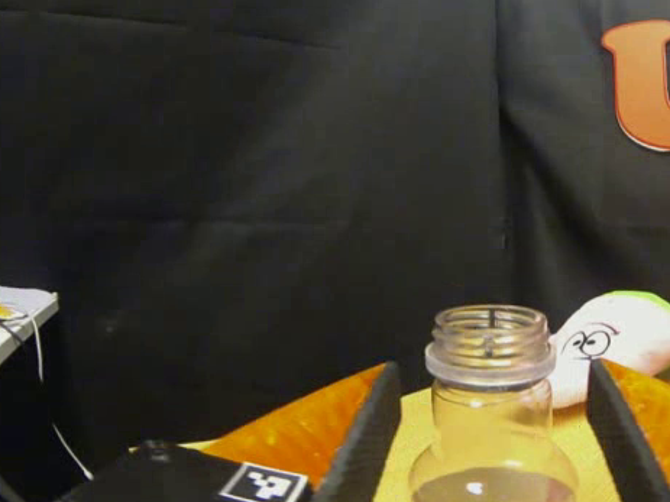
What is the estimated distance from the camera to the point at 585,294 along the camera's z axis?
2.569ft

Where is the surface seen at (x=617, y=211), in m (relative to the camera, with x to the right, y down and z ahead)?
(0.479, -0.064, 0.683)

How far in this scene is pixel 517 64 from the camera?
2.636 ft

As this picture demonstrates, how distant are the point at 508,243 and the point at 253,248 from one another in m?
0.494

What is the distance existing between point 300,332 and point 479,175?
47.2 cm

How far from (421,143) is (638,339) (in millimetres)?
557

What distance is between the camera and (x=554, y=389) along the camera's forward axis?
38.9 cm

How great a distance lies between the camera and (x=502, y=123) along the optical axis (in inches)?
33.16

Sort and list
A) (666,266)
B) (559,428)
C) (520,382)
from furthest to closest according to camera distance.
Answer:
1. (666,266)
2. (559,428)
3. (520,382)

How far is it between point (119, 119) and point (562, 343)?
70.3 centimetres

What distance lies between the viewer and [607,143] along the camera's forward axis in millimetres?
685

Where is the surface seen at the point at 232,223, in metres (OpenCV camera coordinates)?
(-0.173, -0.044, 0.763)

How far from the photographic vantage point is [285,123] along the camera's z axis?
0.755m

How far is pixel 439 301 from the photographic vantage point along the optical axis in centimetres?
85.9

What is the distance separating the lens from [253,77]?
28.28 inches

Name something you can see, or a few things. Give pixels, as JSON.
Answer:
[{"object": "bottle", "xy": [491, 478]}]

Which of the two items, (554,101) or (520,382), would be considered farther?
(554,101)

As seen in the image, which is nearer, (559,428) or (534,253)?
(559,428)
